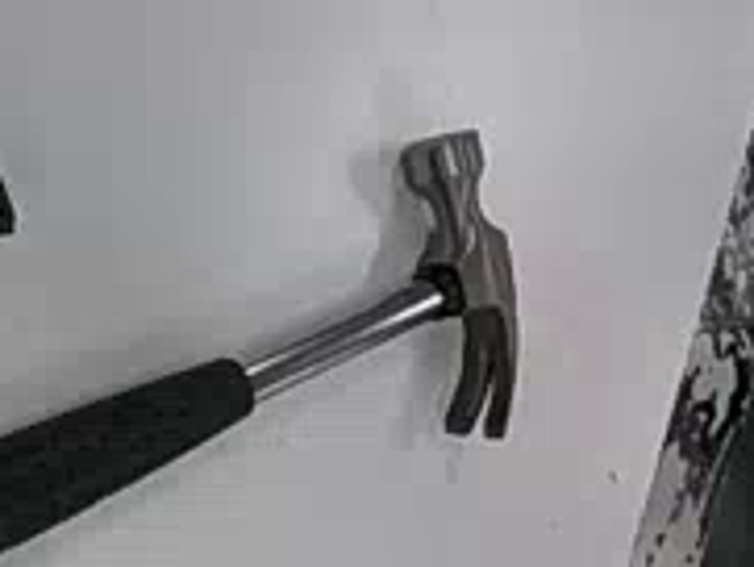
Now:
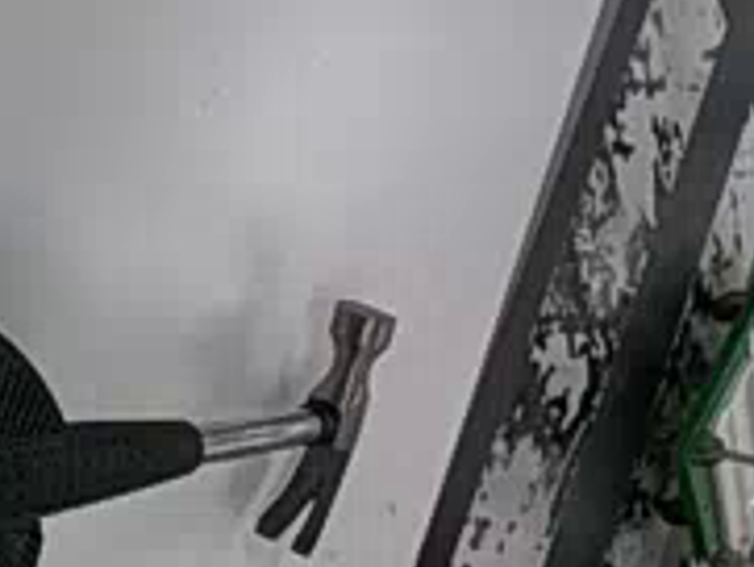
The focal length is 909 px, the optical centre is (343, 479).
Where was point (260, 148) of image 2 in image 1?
[477, 70]
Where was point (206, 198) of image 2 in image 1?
[425, 123]
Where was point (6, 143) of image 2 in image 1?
[231, 55]
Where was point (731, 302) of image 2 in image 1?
out of view
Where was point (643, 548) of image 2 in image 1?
out of view
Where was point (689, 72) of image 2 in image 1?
out of view
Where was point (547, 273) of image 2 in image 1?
hidden
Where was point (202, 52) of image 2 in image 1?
out of view
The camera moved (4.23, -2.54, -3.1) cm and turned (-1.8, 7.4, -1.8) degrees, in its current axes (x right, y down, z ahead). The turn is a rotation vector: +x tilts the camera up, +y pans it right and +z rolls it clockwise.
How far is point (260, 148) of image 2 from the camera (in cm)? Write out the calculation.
Same point in image 1: (477, 70)
Lens distortion: small
Without the rotation = (477, 70) rotated by (1.8, -7.4, 1.8) degrees = (373, 43)
Shift in x = 373 - 260 = 113 px
Pixels from centre = 373 - 343 = 30 px
Depth = (focal length * move right - pixels from centre * move ahead) / shift = (909 * 4.23 - 30 * (-3.1)) / 113 = (3845.07 - (-93)) / 113 = 3938.07 / 113 = 34.9 cm
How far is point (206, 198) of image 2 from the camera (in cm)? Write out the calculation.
Same point in image 1: (425, 123)
Lens distortion: small
Without the rotation = (425, 123) rotated by (1.8, -7.4, 1.8) degrees = (319, 92)
Shift in x = 319 - 206 = 113 px
Pixels from centre = 319 - 343 = -24 px
Depth = (focal length * move right - pixels from centre * move ahead) / shift = (909 * 4.23 - (-24) * (-3.1)) / 113 = (3845.07 - 74.4) / 113 = 3770.67 / 113 = 33.4 cm
